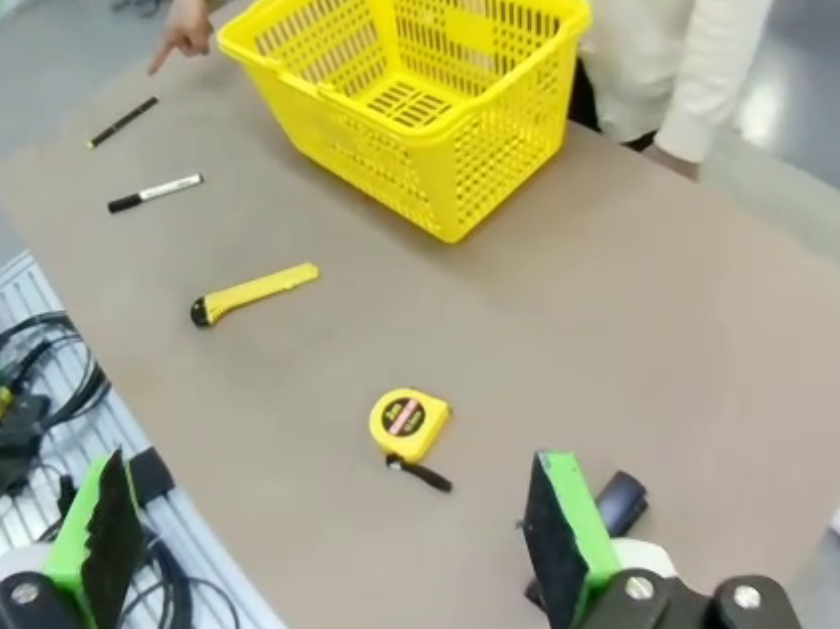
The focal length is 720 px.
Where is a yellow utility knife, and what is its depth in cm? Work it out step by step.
Pixel: (210, 307)
Edges: (191, 318), (311, 264)
Size in the image = √((311 - 191)² + (318 - 264)²) = 132 px
Real size ≈ 14.1 cm
Distance = focal length × real size / size in the image = 720 × 14.1 / 132 = 76.9 cm
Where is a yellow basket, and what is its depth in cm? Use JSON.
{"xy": [413, 68], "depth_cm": 93.5}
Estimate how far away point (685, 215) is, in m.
0.677
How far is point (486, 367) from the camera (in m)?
0.640
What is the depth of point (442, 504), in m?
0.565
